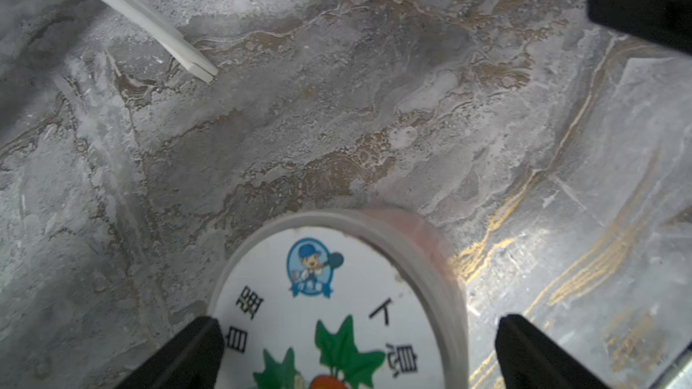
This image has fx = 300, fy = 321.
| lateral and vertical TCP move to the carrot-lidded seed container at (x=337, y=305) | left by 6 mm and up by 19 mm |
